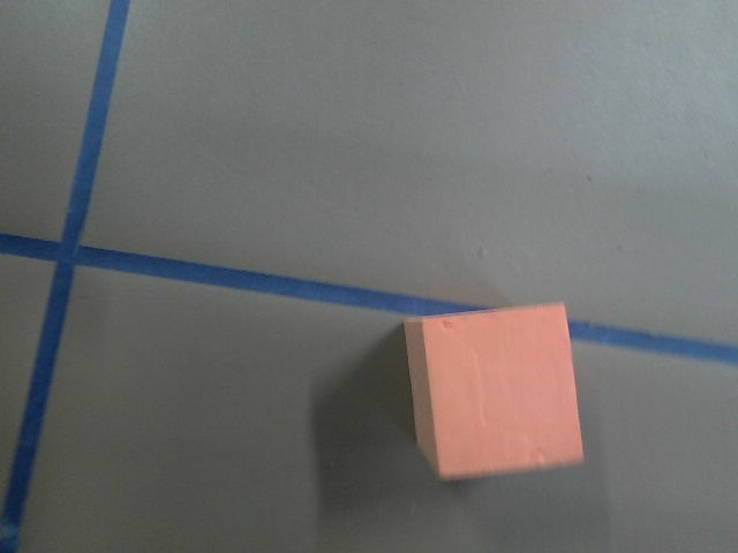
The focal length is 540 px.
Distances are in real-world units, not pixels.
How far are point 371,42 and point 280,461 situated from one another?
220 mm

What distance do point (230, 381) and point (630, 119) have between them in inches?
9.89

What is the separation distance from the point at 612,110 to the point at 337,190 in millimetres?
155

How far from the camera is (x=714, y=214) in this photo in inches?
11.30

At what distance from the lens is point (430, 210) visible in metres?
0.278

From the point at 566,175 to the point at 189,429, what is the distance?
23.1cm

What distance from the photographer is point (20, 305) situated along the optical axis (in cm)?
26.0

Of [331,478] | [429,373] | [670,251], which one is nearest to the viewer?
[429,373]

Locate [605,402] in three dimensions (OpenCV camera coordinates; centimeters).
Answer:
(12.1, 6.3, 27.4)

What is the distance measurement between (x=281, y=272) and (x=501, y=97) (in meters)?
0.148

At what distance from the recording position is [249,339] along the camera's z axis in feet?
0.872

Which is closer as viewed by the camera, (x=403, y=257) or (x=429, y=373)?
(x=429, y=373)

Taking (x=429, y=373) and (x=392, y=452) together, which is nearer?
(x=429, y=373)

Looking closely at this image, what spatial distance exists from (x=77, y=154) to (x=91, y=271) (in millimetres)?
59

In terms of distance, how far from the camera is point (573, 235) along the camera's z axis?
0.922ft

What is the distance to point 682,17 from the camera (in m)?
0.296

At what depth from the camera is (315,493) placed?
0.856ft

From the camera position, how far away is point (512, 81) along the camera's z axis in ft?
0.942

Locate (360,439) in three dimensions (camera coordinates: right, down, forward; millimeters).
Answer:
(-5, 79, 265)

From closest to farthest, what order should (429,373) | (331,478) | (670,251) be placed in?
(429,373)
(331,478)
(670,251)

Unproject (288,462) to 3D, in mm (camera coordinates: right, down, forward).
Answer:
(-39, 89, 262)

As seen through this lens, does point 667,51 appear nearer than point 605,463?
No

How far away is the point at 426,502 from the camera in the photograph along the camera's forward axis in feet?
0.866
